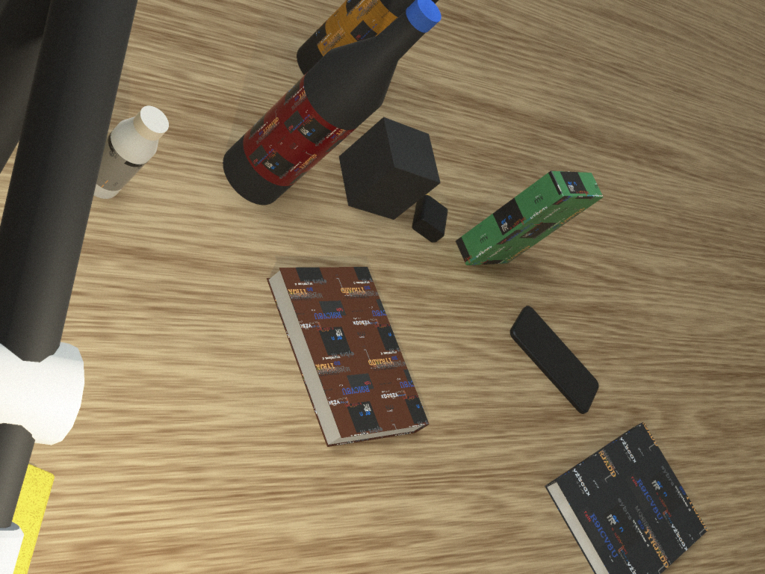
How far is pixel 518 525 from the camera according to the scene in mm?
1312

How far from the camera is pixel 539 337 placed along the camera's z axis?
1.50m

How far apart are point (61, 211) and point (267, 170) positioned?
0.66 meters

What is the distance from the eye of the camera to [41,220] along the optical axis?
0.59m

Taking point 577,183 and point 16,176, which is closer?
point 16,176

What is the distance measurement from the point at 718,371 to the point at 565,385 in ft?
1.32

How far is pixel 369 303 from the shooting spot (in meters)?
1.29

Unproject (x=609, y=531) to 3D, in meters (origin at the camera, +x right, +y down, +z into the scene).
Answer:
(0.267, 0.287, 1.383)

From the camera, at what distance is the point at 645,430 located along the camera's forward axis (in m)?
1.54

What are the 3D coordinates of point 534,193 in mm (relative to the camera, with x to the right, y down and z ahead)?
(182, -112, 1409)

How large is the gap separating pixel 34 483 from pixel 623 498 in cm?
77.2

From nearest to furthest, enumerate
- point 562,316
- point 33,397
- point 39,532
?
1. point 33,397
2. point 39,532
3. point 562,316

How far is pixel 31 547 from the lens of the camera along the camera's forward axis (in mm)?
888

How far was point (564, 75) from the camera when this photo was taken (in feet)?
6.32

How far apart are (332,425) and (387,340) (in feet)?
0.47

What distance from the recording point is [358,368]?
4.034 ft

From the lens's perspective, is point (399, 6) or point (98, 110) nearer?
point (98, 110)

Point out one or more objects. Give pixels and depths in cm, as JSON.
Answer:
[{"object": "bottle", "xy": [322, 108], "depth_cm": 117.7}, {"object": "book", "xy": [347, 353], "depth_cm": 122.9}]
